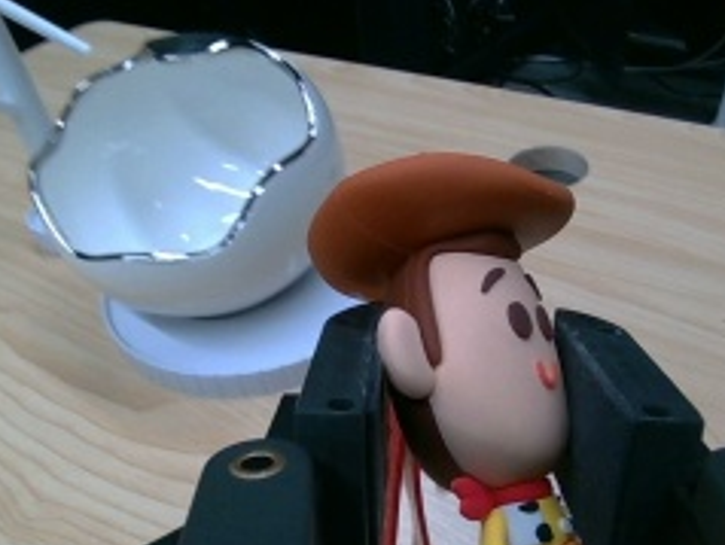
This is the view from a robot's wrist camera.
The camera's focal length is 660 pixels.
Which way the eggshell bowl seen at 187,172 moves to reach the small cowboy figurine, left or right in the image: right.
the eggshell bowl seen at 187,172 is the destination; in depth from the camera, the small cowboy figurine goes farther
